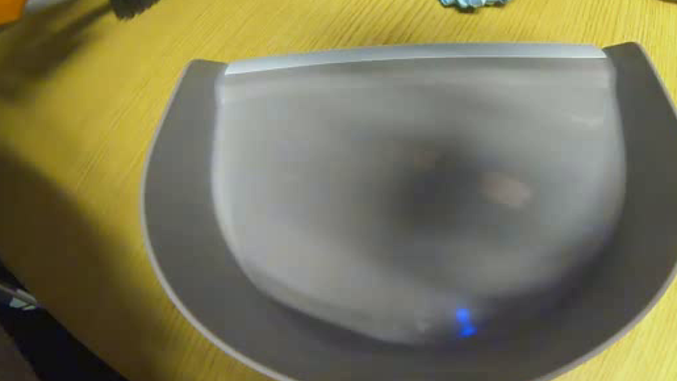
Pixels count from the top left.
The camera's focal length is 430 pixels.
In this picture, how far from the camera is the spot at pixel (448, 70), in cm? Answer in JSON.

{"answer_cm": 15.7}

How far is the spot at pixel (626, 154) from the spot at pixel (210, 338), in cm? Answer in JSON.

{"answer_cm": 16.7}

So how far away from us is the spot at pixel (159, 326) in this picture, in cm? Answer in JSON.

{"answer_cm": 20.1}

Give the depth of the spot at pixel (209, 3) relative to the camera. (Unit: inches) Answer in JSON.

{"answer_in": 11.0}

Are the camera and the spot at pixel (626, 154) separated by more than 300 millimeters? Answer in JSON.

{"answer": false}

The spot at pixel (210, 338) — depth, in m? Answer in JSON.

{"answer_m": 0.115}

